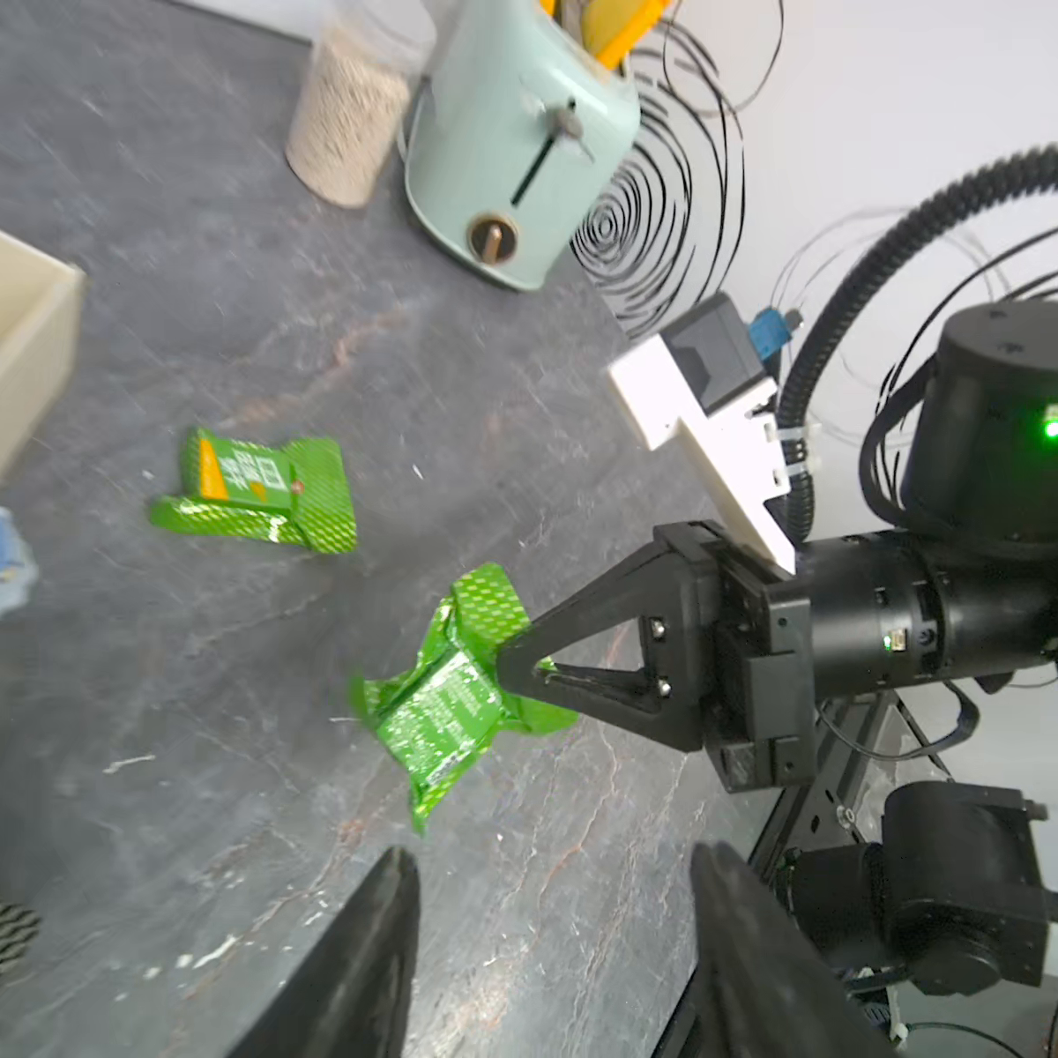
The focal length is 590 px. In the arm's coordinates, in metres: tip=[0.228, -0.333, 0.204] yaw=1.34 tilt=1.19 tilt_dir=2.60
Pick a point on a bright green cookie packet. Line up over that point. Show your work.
Bright green cookie packet: at (440, 711)
Where the gripper would land: (241, 938)
Gap right in the image ≈ 0.031 m
Gap up in the image ≈ 0.065 m
Image right, in the arm's axes = (cos(yaw), sin(yaw)) = (cos(1.34), sin(1.34)) = (0.229, 0.973)
Image up, in the arm's axes = (-sin(yaw), cos(yaw)) = (-0.973, 0.229)
Move = gap right × image right + gap up × image up = 0.031 × (0.229, 0.973) + 0.065 × (-0.973, 0.229) = (-0.056, 0.045) m
New position = tip + move = (0.228, -0.333) + (-0.056, 0.045) = (0.172, -0.288) m
Distance to move = √((-0.056)² + 0.045²) = 0.072 m
Lined up before moving (within 0.02 m)? 0.072 ≥ 0.02, so no
